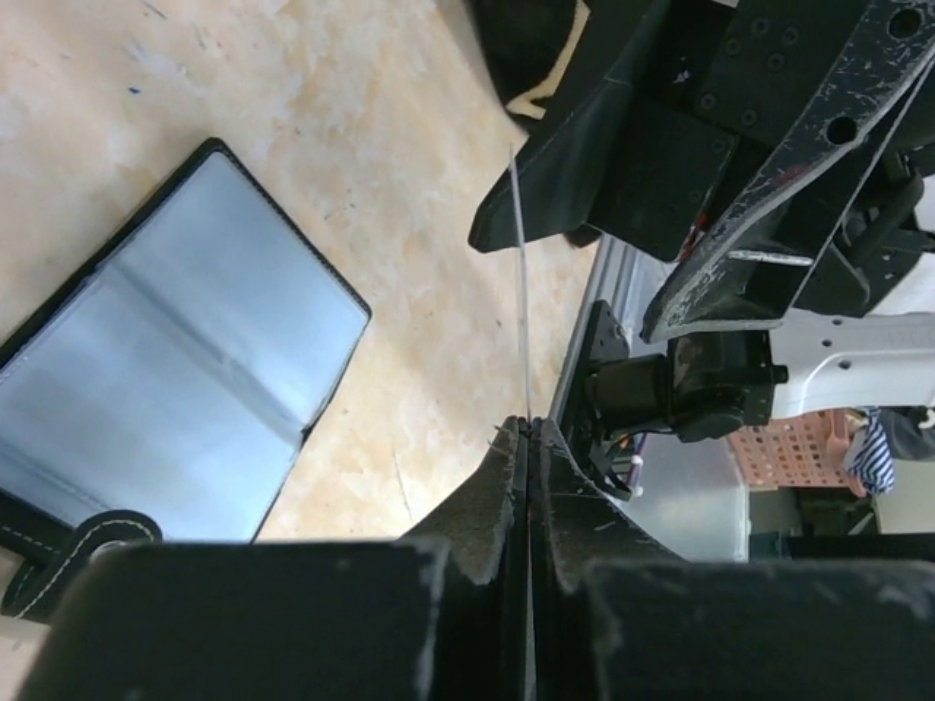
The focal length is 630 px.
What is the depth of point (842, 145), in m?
0.173
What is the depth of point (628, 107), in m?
0.212
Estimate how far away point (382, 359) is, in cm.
32.0
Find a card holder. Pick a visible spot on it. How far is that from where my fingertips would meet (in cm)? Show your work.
Where the fingertips would meet: at (529, 432), depth ≈ 14.9 cm
Card holder: at (129, 422), depth ≈ 19.6 cm
Ahead = object depth - fingertip depth = 19.6 - 14.9 = 4.7 cm
Right of the fingertips ≈ -12.5 cm
Down from the fingertips ≈ 0.3 cm
Total distance = √(ahead² + right² + down²) = √(4.7² + (-12.5)² + 0.3²) = 13.4 cm
